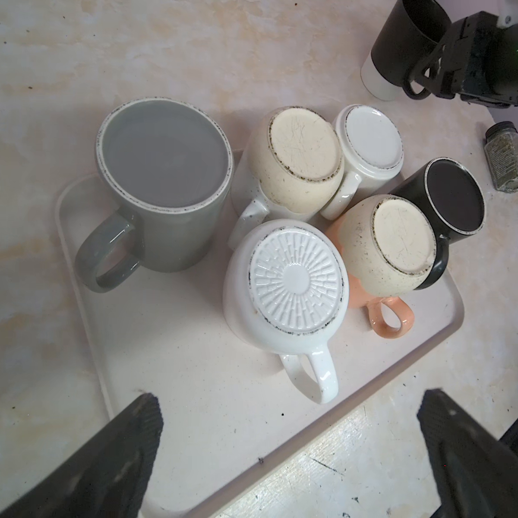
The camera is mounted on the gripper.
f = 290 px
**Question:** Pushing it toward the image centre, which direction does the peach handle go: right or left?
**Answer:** left

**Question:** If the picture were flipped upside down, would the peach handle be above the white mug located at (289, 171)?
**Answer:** yes

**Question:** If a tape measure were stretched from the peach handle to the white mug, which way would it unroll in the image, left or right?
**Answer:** left

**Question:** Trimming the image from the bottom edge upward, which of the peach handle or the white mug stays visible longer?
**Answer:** the white mug

